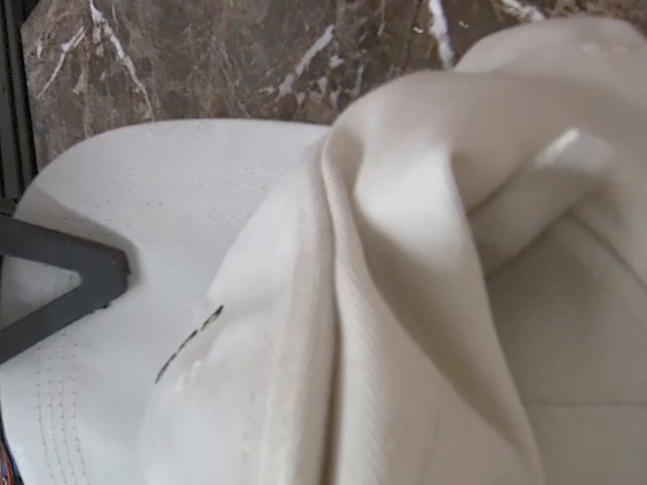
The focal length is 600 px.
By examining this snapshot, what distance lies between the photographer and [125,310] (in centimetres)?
21.7

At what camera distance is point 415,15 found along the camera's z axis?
0.25 meters

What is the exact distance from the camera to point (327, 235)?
0.332 feet

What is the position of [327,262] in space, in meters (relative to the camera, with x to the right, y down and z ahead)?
(0.000, 0.003, 0.098)

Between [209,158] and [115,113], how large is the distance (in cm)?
20.1

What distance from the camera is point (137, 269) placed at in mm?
215

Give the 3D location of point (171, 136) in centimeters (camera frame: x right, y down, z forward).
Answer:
(-5.6, -3.5, 21.3)

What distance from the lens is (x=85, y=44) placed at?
41.7 cm

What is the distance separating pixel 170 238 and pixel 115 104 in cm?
20.5

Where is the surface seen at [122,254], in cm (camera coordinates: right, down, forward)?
(-7.4, 0.4, 21.2)

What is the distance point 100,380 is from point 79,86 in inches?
10.32

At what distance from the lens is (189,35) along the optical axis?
344mm

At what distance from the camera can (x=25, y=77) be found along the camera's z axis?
18.40 inches

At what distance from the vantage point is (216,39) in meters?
0.33

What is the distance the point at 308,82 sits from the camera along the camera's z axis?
0.28 meters
